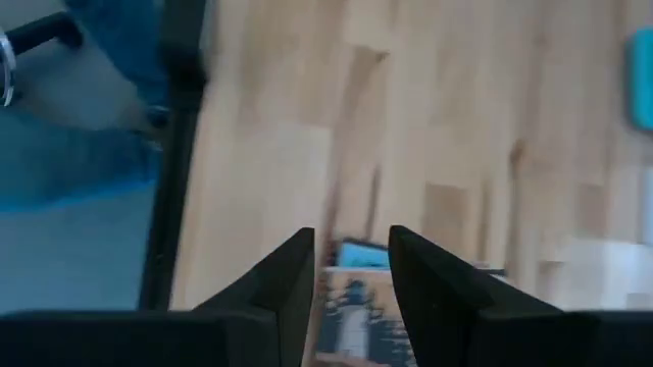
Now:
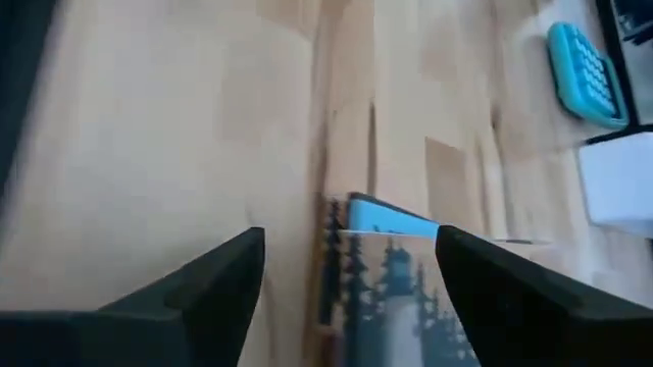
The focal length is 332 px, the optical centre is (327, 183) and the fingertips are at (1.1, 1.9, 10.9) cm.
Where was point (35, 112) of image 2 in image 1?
[188, 194]
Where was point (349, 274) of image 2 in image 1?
[323, 291]
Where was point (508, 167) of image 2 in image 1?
[522, 196]
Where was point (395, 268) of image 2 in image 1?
[354, 290]
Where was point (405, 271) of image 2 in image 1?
[361, 292]
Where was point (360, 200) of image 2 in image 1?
[348, 244]
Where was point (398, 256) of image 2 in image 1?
[357, 283]
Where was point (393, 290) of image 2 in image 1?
[349, 302]
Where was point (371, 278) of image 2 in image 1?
[336, 294]
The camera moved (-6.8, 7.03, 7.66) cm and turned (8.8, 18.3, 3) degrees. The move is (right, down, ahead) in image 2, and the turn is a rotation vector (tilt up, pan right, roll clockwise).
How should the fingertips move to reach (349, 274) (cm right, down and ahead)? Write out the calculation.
Match in image 1: (323, 291)
Lens distortion: small
Without the rotation = (323, 291) rotated by (-8.8, -18.3, -3) degrees = (217, 362)
Parallax in x = 217 − 349 = -132 px
Pixels from centre = 217 − 327 = -110 px
Depth = (focal length × move right − pixels from centre × move ahead) / parallax = (332 × (-6.8) − (-110) × 7.66) / (-132) = (-2257.6 − (-842.6)) / (-132) = -1415 / (-132) = 10.7 cm
Right of the camera = (x − centre x) × depth / focal length = (349 − 327) × 10.7 / 332 = 0.7 cm
Down from the camera = (y − centre y) × depth / focal length = (274 − 183) × 10.7 / 332 = 2.9 cm
Offset = (right, down, depth) − fingertips = (0.7, 2.9, 10.7) − (1.1, 1.9, 10.9) = (-0.4, 1.0, -0.2) cm
Between the fingers? maybe
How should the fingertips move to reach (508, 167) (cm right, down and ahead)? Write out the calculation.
Match in image 1: (522, 196)
Lens distortion: small
Without the rotation = (522, 196) rotated by (-8.8, -18.3, -3) degrees = (402, 237)
Parallax in x = 402 − 508 = -106 px
Pixels from centre = 402 − 327 = 75 px
Depth = (focal length × move right − pixels from centre × move ahead) / parallax = (332 × (-6.8) − 75 × 7.66) / (-106) = (-2257.6 − 574.5) / (-106) = -2832.1 / (-106) = 26.7 cm
Right of the camera = (x − centre x) × depth / focal length = (508 − 327) × 26.7 / 332 = 14.6 cm
Down from the camera = (y − centre y) × depth / focal length = (167 − 183) × 26.7 / 332 = -1.3 cm
Offset = (right, down, depth) − fingertips = (14.6, -1.3, 26.7) − (1.1, 1.9, 10.9) = (13.5, -3.2, 15.8) cm
Between the fingers? no
